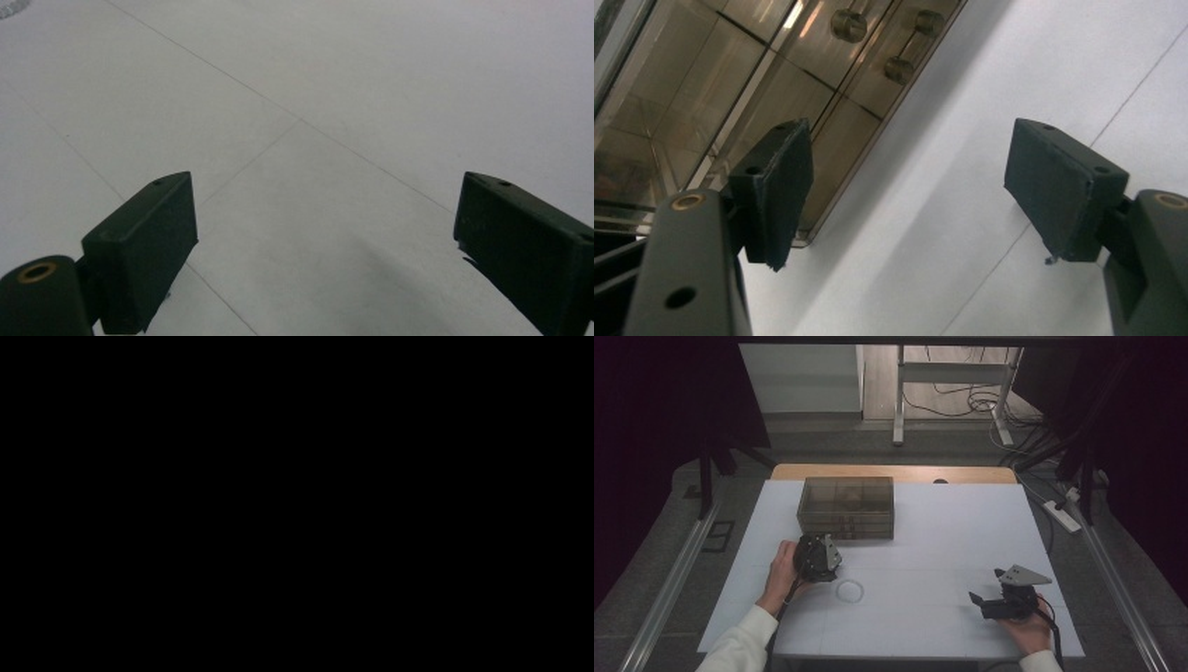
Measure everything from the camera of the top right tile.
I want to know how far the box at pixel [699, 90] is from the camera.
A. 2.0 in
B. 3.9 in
B
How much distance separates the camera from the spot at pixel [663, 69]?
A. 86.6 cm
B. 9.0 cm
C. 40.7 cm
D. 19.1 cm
B
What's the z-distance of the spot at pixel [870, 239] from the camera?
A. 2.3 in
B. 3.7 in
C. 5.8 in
C
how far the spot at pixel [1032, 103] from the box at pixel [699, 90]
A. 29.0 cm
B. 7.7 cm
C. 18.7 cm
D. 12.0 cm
D
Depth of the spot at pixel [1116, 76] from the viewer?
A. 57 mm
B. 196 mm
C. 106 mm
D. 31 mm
C
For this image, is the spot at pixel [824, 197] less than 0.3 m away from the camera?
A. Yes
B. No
A
